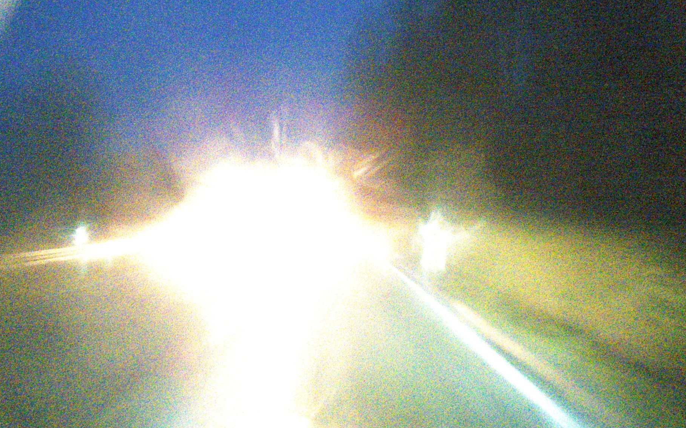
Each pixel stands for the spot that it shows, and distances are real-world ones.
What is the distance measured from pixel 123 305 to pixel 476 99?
2432 cm

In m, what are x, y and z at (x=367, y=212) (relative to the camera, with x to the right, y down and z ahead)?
(0.95, -0.07, 23.76)

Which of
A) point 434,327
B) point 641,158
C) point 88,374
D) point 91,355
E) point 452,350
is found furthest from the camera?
point 641,158

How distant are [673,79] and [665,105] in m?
0.65

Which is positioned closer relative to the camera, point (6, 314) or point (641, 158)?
point (6, 314)

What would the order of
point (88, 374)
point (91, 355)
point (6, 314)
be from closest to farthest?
1. point (88, 374)
2. point (91, 355)
3. point (6, 314)

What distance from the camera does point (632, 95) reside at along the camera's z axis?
42.7 feet

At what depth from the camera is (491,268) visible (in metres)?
14.7

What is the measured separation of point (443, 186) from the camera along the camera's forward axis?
1441 inches

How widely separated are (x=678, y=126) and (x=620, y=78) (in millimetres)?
2469

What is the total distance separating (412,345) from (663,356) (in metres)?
2.70

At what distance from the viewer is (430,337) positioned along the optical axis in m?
7.53

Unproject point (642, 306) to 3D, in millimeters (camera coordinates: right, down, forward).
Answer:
(3844, 1131, 7695)

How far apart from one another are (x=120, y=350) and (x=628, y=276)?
7.19m

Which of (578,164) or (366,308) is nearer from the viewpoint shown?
(366,308)

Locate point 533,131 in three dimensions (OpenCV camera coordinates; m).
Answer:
(7.13, -2.95, 22.56)

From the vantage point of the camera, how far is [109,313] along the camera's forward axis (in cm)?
946

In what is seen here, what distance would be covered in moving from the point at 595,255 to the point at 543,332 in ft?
14.9

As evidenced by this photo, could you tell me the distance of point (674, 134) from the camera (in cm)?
1149

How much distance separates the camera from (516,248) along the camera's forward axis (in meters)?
15.1

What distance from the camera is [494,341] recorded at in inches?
281

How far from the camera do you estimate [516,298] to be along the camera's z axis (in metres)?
10.7

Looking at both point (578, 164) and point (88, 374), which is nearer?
point (88, 374)
